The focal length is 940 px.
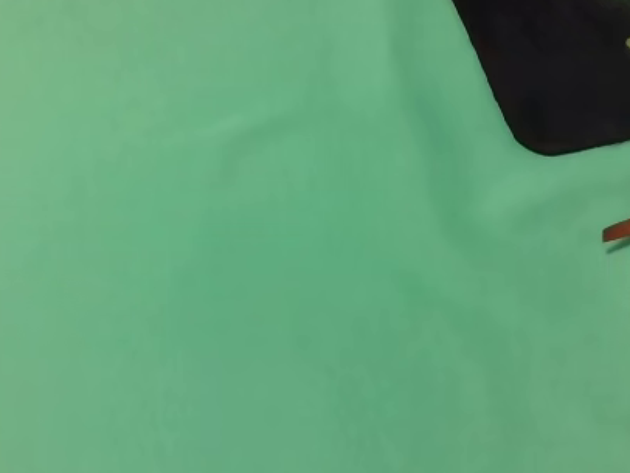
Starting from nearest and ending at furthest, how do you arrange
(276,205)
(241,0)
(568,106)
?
(276,205)
(568,106)
(241,0)

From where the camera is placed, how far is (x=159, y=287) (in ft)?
1.307

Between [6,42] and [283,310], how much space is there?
206 millimetres

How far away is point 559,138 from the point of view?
0.440 metres

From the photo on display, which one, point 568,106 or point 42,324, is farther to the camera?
point 568,106

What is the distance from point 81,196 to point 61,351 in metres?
0.076

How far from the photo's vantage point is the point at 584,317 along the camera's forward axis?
0.392 metres

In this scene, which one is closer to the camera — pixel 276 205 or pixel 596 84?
pixel 276 205

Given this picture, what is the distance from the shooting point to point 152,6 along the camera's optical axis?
48.5 centimetres

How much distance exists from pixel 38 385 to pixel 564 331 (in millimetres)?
213

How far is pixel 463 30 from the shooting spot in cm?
47.7

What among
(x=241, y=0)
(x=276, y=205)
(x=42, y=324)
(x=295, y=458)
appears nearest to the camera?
(x=295, y=458)

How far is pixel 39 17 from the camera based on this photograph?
1.577 feet

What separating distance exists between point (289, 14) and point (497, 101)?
116mm

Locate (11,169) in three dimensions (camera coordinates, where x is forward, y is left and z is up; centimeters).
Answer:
(43.0, 13.9, 3.1)

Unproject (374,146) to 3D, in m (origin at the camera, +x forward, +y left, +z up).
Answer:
(0.438, -0.028, 0.042)

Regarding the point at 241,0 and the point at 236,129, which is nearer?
the point at 236,129

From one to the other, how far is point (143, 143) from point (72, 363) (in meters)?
0.113

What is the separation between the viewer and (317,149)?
17.19 inches

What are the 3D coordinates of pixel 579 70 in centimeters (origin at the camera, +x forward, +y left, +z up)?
(46.1, -12.8, 8.0)

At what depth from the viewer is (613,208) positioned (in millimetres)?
420

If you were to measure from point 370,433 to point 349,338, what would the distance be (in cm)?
4.0

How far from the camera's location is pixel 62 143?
1.438ft
